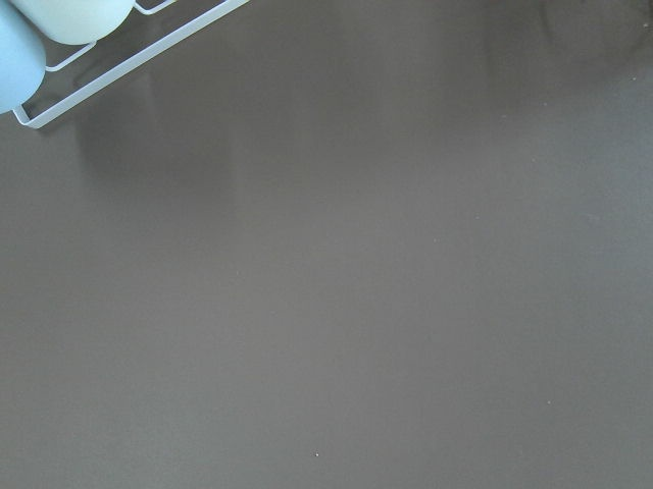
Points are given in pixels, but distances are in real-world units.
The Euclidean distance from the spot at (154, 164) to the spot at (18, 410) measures 9 inches.
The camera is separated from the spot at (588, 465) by 14 inches.
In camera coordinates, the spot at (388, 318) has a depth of 14 inches.
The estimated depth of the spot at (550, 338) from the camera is 14 inches.
